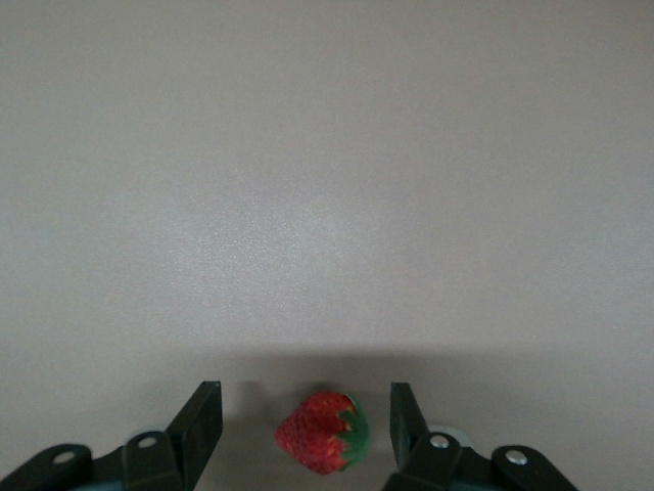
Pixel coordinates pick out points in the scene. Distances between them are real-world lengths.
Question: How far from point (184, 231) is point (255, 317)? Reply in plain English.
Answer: roughly 2.1 in

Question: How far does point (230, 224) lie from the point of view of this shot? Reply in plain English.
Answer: Maybe 7.4 in.

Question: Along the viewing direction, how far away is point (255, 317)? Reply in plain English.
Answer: The depth is 7.1 in.

